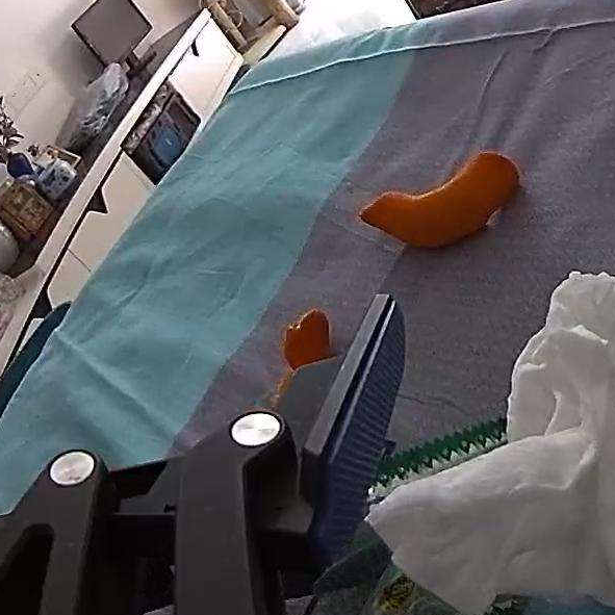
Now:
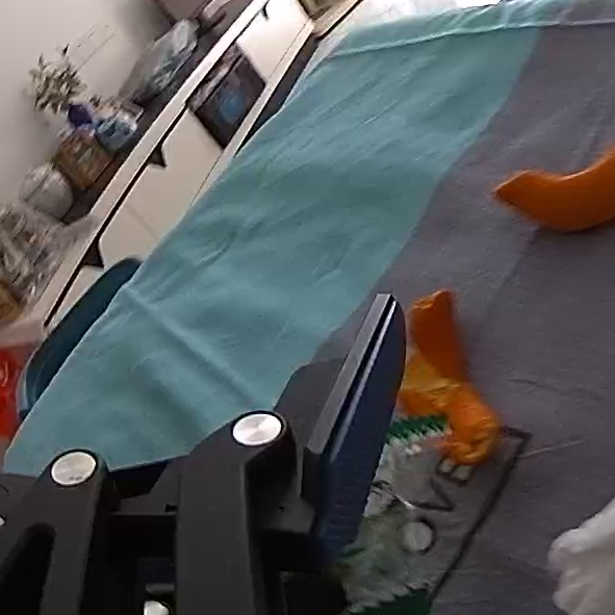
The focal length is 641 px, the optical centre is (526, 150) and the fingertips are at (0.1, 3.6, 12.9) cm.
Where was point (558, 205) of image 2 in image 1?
[415, 224]
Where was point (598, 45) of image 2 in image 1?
[467, 63]
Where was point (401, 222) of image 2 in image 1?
[287, 250]
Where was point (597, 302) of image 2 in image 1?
[455, 314]
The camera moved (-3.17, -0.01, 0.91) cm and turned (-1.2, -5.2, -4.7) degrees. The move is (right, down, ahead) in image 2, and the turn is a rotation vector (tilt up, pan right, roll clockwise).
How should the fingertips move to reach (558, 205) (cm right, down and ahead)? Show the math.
Match in image 1: (415, 224)
Lens distortion: small
Corrected for the turn = (415, 224) rotated by (1.2, 5.2, 4.7) degrees = (469, 203)
Parallax in x = 469 − 558 = -89 px
Pixels from centre = 469 − 526 = -57 px
Depth = (focal length × move right − pixels from centre × move ahead) / parallax = (641 × (-3.17) − (-57) × 0.91) / (-89) = (-2031.97 − (-51.87)) / (-89) = -1980.1 / (-89) = 22.2 cm
Right of the camera = (x − centre x) × depth / focal length = (558 − 526) × 22.2 / 641 = 1.1 cm
Down from the camera = (y − centre y) × depth / focal length = (205 − 150) × 22.2 / 641 = 1.9 cm
Offset = (right, down, depth) − fingertips = (1.1, 1.9, 22.2) − (0.1, 3.6, 12.9) = (1.0, -1.7, 9.3) cm
Between the fingers? no
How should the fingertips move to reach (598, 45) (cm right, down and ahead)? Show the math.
Match in image 1: (467, 63)
Lens distortion: small
Corrected for the turn = (467, 63) rotated by (1.2, 5.2, 4.7) degrees = (533, 47)
Parallax in x = 533 − 598 = -65 px
Pixels from centre = 533 − 526 = 7 px
Depth = (focal length × move right − pixels from centre × move ahead) / parallax = (641 × (-3.17) − 7 × 0.91) / (-65) = (-2031.97 − 6.37) / (-65) = -2038.34 / (-65) = 31.4 cm
Right of the camera = (x − centre x) × depth / focal length = (598 − 526) × 31.4 / 641 = 3.5 cm
Down from the camera = (y − centre y) × depth / focal length = (45 − 150) × 31.4 / 641 = -5.1 cm
Offset = (right, down, depth) − fingertips = (3.5, -5.1, 31.4) − (0.1, 3.6, 12.9) = (3.4, -8.7, 18.5) cm
Between the fingers? no
